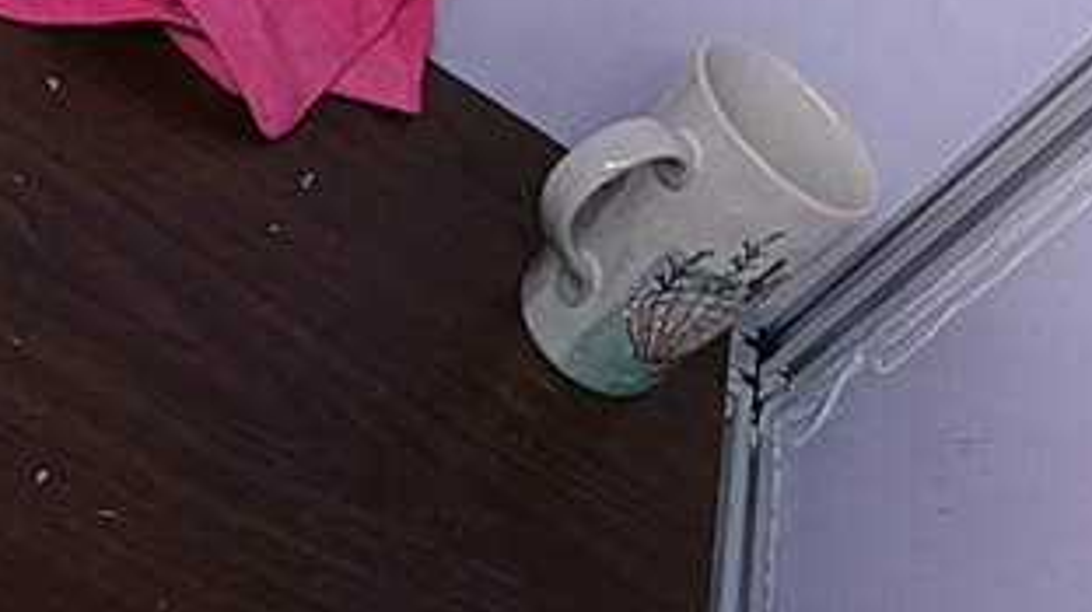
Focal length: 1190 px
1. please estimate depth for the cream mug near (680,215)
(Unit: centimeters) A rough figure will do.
43
